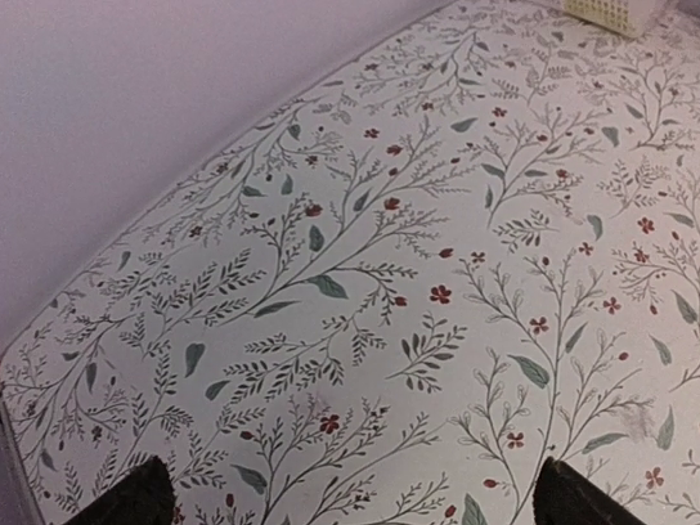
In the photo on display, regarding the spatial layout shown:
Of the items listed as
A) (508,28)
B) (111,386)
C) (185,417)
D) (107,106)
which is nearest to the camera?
(185,417)

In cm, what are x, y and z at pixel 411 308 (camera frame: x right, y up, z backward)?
(4.7, -3.5, -33.1)

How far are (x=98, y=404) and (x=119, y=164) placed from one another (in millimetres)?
261

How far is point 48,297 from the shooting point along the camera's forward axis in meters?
0.438

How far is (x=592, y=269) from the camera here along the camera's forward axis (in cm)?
31.3

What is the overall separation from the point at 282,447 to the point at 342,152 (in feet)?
0.974

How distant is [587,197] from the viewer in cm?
35.2

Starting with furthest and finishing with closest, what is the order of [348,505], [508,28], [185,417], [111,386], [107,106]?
[508,28] > [107,106] > [111,386] > [185,417] > [348,505]

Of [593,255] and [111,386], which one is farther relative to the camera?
[111,386]

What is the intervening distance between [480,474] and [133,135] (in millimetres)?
465

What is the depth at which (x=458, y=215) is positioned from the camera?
1.220 ft

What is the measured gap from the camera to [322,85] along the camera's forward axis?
1.773ft

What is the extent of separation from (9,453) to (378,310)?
15.97 inches

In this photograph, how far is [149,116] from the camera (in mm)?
436

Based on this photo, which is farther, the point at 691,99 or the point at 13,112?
the point at 691,99

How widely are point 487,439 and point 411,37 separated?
53.8 cm

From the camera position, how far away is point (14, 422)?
13.61 inches

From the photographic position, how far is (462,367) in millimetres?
295

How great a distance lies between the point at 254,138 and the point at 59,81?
0.777ft

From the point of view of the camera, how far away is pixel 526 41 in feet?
1.698

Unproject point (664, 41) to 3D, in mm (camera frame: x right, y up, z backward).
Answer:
(462, 327, -475)

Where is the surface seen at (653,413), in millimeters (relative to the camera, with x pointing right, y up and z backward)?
(208, -103, -240)

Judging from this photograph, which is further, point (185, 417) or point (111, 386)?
point (111, 386)
